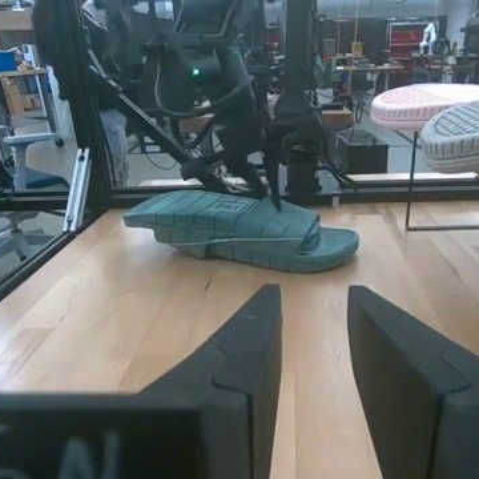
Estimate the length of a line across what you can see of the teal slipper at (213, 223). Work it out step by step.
Physical size ≈ 30.5 cm
Opposite edges: (129, 209), (357, 247)
Apparent size = sqrt((357 - 129)^2 + (247 - 209)^2) = 231 px
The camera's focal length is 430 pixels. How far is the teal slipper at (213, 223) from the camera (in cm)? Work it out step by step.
Depth = focal length * physical size / apparent size = 430 * 30.5 / 231 = 56.8 cm
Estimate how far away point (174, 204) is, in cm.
58.2
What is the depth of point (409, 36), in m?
4.496
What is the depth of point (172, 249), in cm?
60.3
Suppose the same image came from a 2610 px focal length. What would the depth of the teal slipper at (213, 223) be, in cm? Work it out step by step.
Depth = focal length * physical size / apparent size = 2610 * 30.5 / 231 = 344.6 cm
